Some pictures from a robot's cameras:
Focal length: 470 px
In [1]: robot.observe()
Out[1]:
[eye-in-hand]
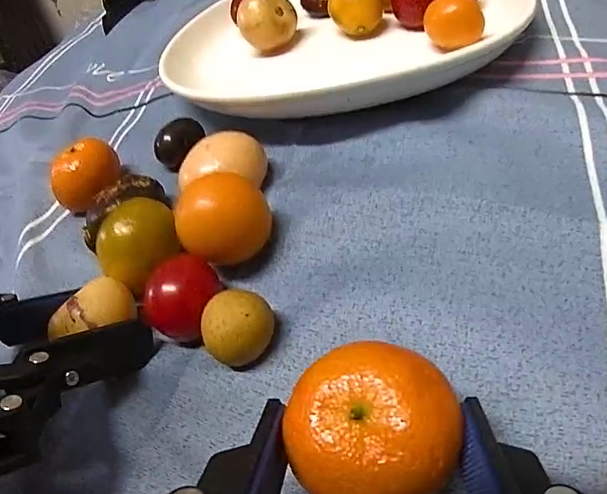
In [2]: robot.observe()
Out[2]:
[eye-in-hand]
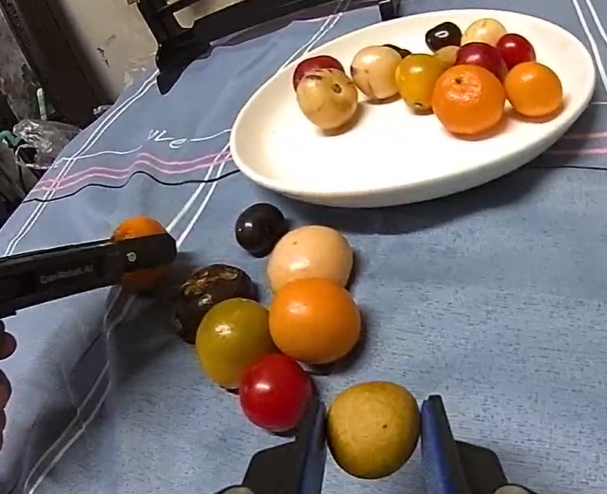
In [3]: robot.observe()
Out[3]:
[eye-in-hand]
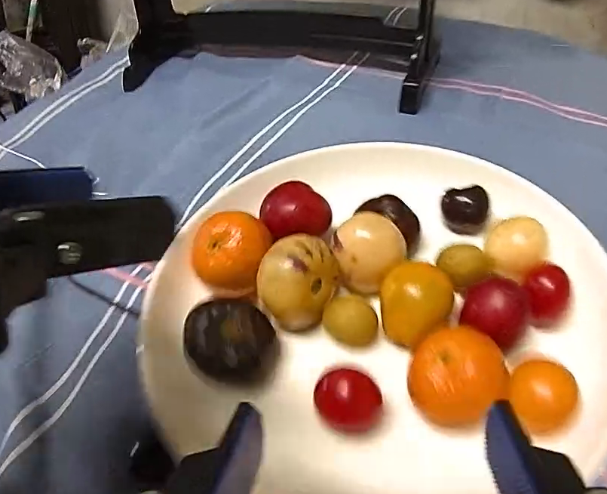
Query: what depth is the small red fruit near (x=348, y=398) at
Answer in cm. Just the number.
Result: 18.5
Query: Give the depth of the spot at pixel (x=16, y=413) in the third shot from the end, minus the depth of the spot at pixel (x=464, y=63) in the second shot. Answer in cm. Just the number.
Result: -15.8
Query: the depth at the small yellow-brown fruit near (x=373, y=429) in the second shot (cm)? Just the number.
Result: 10.6
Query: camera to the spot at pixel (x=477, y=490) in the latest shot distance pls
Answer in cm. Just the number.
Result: 17.2
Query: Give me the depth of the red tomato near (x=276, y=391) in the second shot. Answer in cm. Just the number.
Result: 17.8
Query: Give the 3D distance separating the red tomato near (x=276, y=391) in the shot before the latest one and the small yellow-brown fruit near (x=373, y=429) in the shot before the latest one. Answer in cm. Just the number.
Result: 7.9
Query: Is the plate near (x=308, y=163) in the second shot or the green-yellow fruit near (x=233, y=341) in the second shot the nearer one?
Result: green-yellow fruit
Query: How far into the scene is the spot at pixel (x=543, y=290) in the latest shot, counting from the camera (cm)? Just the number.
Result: 21.4
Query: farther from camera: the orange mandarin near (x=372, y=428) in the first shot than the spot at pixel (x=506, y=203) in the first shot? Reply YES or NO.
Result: NO
